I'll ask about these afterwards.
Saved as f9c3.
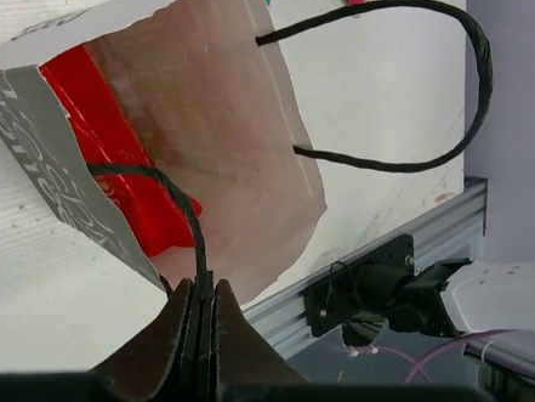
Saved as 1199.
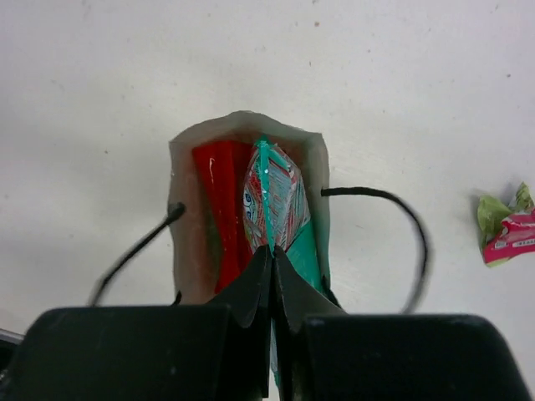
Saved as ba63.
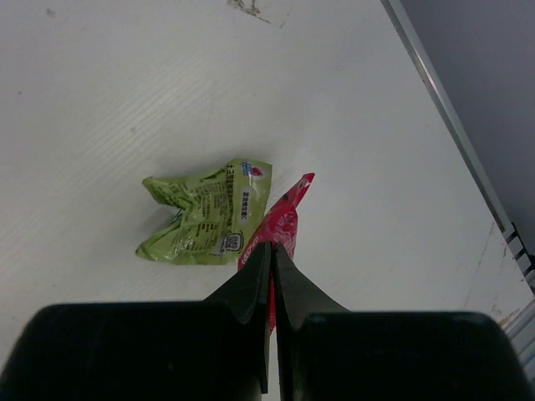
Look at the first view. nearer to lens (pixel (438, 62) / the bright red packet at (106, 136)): The bright red packet at (106, 136).
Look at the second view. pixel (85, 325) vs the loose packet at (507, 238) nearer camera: Pixel (85, 325).
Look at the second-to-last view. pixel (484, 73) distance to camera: 0.404 metres.
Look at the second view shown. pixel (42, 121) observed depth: 0.396 metres.
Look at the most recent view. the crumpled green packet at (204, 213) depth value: 0.236 metres.
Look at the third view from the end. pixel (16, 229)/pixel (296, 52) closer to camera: Pixel (16, 229).
